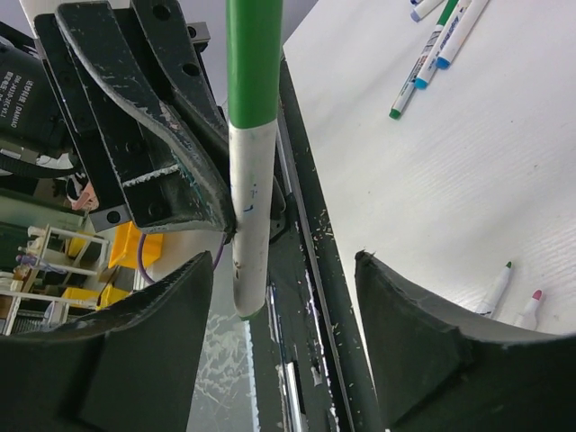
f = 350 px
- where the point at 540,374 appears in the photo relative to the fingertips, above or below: below
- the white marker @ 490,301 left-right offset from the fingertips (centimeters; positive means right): 14.3
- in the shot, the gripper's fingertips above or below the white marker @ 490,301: above
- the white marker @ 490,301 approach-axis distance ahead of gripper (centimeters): 2.6
